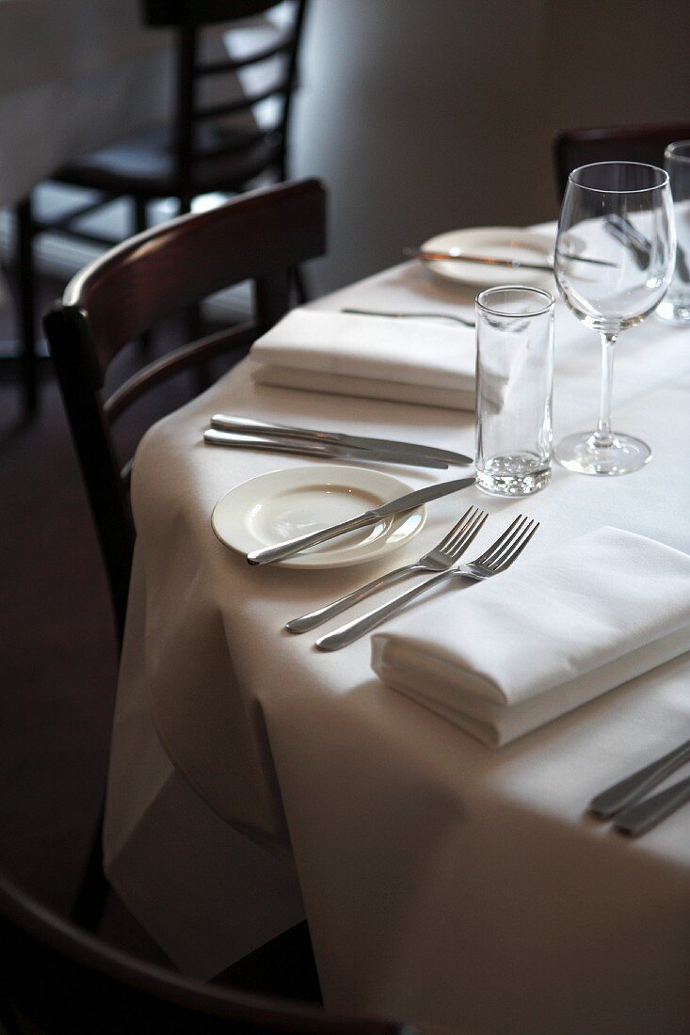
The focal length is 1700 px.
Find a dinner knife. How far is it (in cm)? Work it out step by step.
Position in the image: (333, 437)
Endpoints: (212, 420), (473, 461)
Span in pixels = sqrt((473 - 212)^2 + (461 - 420)^2) = 264 px
True span: about 17.6 cm
Depth = focal length * true span / span in pixels = 1700 * 17.6 / 264 = 113.3 cm
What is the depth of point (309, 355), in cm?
120.0
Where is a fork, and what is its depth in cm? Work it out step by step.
Position in the image: (465, 570)
Endpoints: (318, 647), (537, 527)
Span in pixels = sqrt((537 - 318)^2 + (647 - 527)^2) = 250 px
True span: about 14.6 cm
Depth = focal length * true span / span in pixels = 1700 * 14.6 / 250 = 99.3 cm
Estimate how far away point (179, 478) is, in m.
1.10
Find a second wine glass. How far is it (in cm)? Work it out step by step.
Position in the image: (614, 282)
Endpoints: (601, 472), (619, 162)
Span in pixels = sqrt((619 - 601)^2 + (472 - 162)^2) = 311 px
True span: about 19.8 cm
Depth = focal length * true span / span in pixels = 1700 * 19.8 / 311 = 108.2 cm
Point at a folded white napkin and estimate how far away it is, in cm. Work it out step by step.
Position in the image: (370, 358)
Endpoints: (251, 348), (473, 369)
Span in pixels = sqrt((473 - 251)^2 + (369 - 348)^2) = 223 px
True span: about 15.7 cm
Depth = focal length * true span / span in pixels = 1700 * 15.7 / 223 = 119.7 cm
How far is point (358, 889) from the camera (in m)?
0.90
